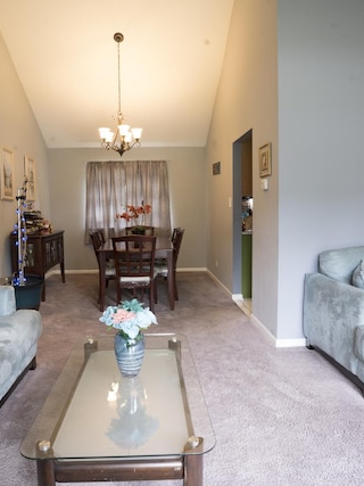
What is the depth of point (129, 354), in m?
1.883
